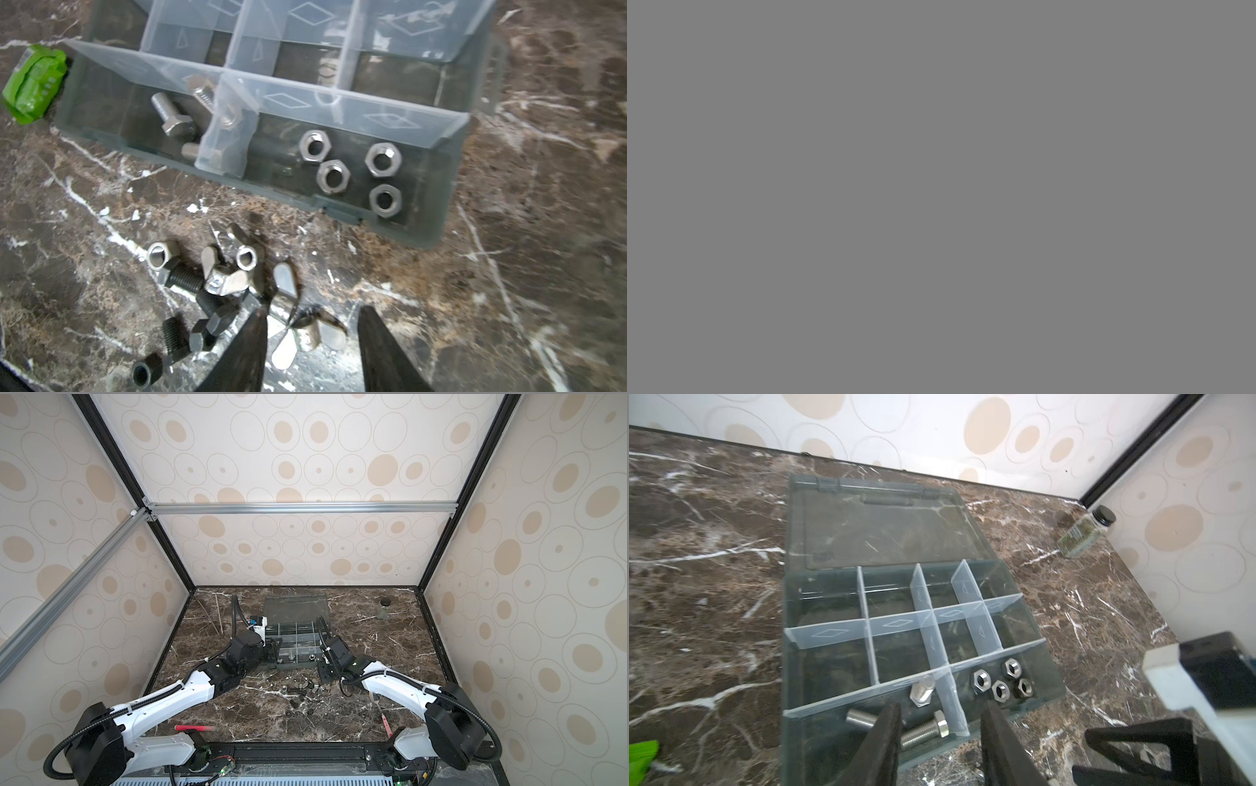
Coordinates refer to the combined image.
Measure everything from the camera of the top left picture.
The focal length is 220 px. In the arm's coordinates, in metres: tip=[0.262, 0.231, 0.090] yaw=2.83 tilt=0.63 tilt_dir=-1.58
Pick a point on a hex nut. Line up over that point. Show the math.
Hex nut: at (159, 254)
Going straight down, the gripper lands at: (333, 277)
Offset right in the image ~ -0.157 m
Offset up in the image ~ 0.014 m
Image right, in the arm's axes = (cos(yaw), sin(yaw)) = (cos(2.83), sin(2.83)) = (-0.952, 0.307)
Image up, in the arm's axes = (-sin(yaw), cos(yaw)) = (-0.307, -0.952)
Move = offset right * image right + offset up * image up = -0.157 * (-0.952, 0.307) + 0.014 * (-0.307, -0.952) = (0.145, -0.062) m
Goal = tip + move = (0.262, 0.231) + (0.145, -0.062) = (0.407, 0.169) m
Distance to move = sqrt(0.145**2 + (-0.062)**2) = 0.158 m
Lined up before moving (within 0.02 m)? 0.158 >= 0.02, so no
